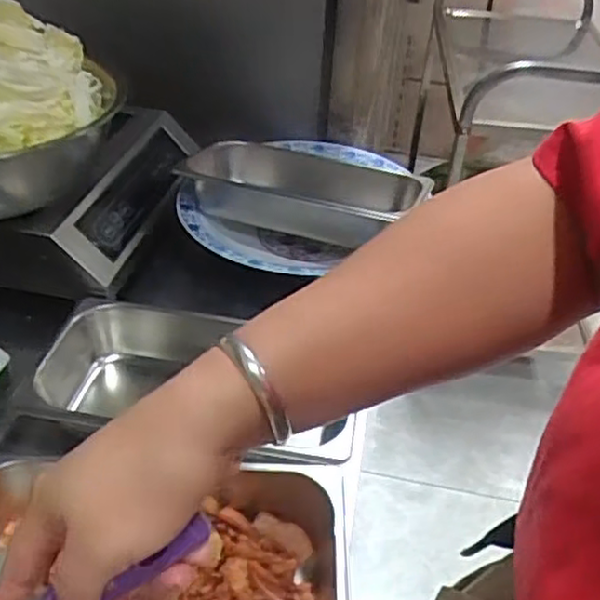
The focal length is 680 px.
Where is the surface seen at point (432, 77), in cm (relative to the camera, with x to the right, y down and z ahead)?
(54.2, -91.2, 273.9)

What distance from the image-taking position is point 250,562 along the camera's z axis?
0.561m

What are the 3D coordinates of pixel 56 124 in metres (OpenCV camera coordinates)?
(-0.251, -0.181, 0.700)

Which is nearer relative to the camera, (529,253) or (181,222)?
(529,253)

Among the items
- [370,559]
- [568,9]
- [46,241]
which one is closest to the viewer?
[46,241]

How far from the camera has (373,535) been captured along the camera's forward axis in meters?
1.494

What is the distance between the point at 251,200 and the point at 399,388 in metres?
0.571

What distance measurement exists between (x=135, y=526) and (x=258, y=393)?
0.073 meters

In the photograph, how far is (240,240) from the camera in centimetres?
91.3

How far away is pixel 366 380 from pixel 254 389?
2.22 inches

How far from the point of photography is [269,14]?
0.947 metres

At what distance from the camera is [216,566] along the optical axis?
0.572 meters

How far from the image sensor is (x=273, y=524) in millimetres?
607

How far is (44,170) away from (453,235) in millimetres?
553

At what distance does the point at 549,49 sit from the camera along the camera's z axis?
82.17 inches

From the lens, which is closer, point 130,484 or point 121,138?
point 130,484

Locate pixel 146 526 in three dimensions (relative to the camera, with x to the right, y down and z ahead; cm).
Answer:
(-6.2, 9.1, 27.7)

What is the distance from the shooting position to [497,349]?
336mm

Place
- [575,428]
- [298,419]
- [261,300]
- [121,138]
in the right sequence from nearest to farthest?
1. [575,428]
2. [298,419]
3. [261,300]
4. [121,138]

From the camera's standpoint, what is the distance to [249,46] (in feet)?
3.488

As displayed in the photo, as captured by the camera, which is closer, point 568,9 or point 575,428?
point 575,428

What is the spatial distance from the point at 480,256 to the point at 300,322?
9.3 centimetres

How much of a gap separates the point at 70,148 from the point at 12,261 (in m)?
0.146
